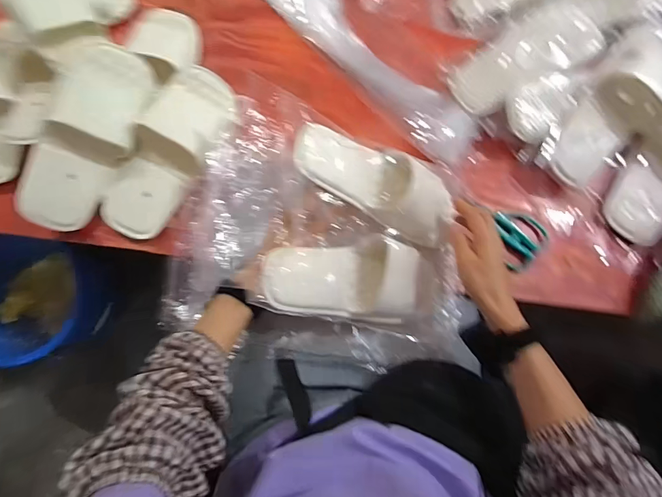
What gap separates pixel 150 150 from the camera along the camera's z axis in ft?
1.760

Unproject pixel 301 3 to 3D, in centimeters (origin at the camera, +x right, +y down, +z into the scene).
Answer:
(-5.0, -39.9, 61.7)

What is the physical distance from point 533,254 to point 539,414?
0.265 metres

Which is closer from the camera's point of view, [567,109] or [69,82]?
[69,82]

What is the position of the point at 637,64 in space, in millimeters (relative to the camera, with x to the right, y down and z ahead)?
(443, -267, 579)

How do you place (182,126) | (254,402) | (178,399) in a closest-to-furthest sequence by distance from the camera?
(178,399)
(254,402)
(182,126)

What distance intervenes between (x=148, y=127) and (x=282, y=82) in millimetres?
226

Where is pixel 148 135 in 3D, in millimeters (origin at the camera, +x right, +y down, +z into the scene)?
(-264, -162, 530)

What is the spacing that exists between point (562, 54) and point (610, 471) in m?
0.547

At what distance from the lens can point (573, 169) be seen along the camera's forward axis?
1.952 ft

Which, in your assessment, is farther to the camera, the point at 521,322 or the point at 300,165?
the point at 300,165

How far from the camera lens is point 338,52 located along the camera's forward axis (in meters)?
0.625

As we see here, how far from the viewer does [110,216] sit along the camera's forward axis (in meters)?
0.539

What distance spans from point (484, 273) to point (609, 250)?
27.8cm

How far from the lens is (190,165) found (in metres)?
0.539

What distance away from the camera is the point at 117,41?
0.541 m

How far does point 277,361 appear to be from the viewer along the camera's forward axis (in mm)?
509

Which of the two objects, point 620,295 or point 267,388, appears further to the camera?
point 620,295

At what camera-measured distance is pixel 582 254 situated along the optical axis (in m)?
0.595

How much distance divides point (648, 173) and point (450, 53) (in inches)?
13.67

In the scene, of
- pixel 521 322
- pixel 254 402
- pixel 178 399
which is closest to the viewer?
pixel 178 399

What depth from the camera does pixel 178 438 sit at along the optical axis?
34.4cm

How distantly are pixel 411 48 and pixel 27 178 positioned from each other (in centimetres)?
60.4
